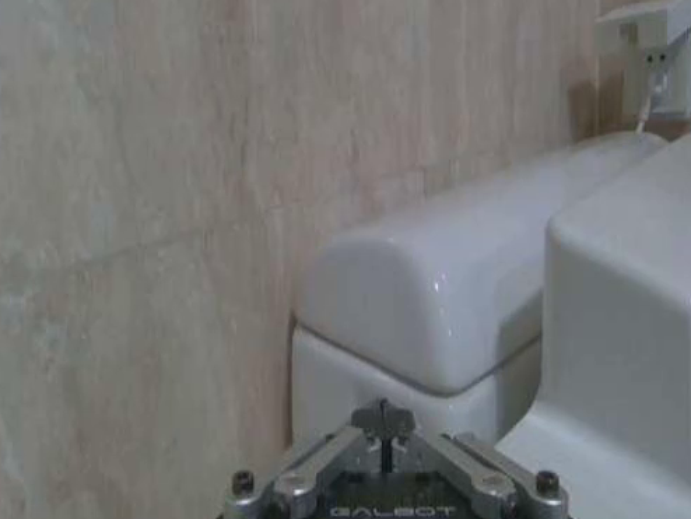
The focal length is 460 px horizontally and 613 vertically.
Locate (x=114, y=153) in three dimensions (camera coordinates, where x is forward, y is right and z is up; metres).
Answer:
(0.279, -0.139, 0.048)

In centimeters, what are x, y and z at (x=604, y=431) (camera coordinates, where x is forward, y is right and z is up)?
(20.1, 11.9, -5.9)

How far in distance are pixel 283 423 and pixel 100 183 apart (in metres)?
0.196

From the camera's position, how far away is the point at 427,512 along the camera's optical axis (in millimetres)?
121

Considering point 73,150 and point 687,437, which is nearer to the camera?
point 687,437

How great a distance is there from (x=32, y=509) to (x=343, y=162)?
284mm

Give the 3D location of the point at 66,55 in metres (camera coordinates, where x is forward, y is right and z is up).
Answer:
(0.257, -0.153, 0.084)

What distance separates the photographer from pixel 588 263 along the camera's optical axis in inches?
7.76

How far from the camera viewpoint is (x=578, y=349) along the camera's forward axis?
0.206 m

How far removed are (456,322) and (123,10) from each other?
0.770 ft

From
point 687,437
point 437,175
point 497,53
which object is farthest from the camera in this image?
point 497,53

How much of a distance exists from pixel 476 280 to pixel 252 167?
17.7 cm

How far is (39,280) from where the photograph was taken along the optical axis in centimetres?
26.0

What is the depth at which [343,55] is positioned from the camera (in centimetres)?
38.8

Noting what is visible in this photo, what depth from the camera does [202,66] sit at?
30.8 centimetres

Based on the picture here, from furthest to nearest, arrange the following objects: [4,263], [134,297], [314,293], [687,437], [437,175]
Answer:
1. [437,175]
2. [314,293]
3. [134,297]
4. [4,263]
5. [687,437]

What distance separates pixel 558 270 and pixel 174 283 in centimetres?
23.9

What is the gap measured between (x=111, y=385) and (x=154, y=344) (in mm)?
31

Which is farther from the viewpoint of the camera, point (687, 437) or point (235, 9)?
point (235, 9)

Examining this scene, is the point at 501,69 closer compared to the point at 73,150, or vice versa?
the point at 73,150

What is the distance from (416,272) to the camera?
25.3 cm

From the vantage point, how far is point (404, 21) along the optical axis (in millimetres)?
435

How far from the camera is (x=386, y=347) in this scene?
271 millimetres
